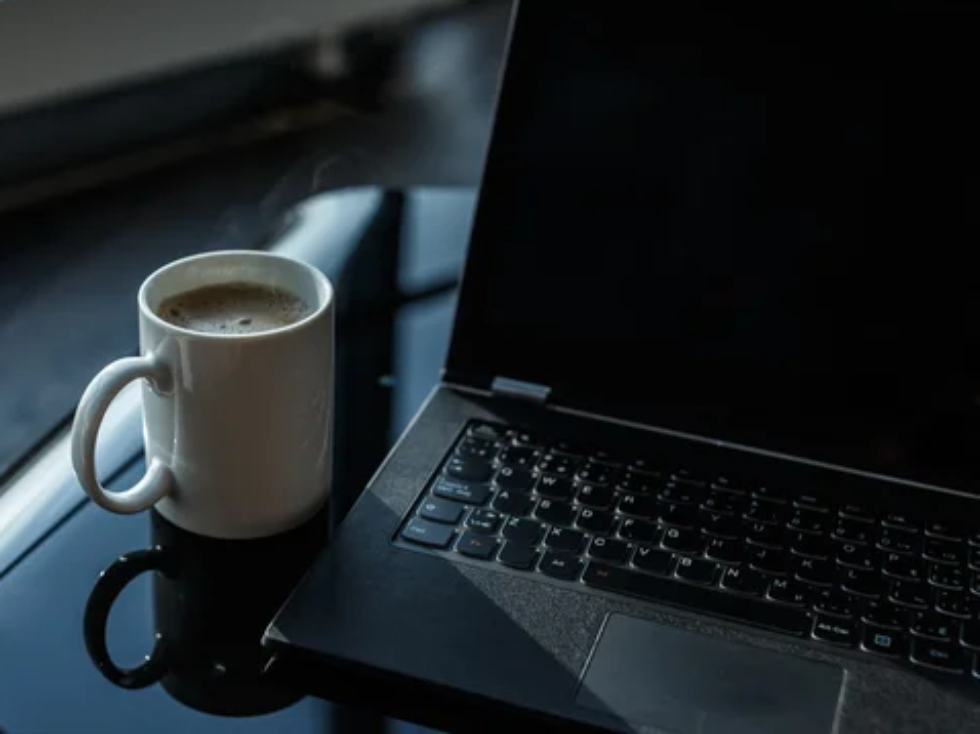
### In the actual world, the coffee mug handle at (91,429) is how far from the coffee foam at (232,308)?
Measured point to point, the coffee mug handle at (91,429) and the coffee foam at (232,308) are 0.092 meters apart.

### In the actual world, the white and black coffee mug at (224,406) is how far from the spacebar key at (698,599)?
Measured point to point, the white and black coffee mug at (224,406) and the spacebar key at (698,599) are 0.205 meters apart.

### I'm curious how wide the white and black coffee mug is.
From the image, the width of the white and black coffee mug is estimated at 0.097 meters.

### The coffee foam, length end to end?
Physically, the coffee foam is about 0.065 meters in length.

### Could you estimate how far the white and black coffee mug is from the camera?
The white and black coffee mug appears at a camera distance of 0.900 meters.

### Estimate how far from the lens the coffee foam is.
The coffee foam is at a depth of 0.951 meters.

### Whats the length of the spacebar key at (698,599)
A ruler laid along the spacebar key at (698,599) would read about 0.092 meters.

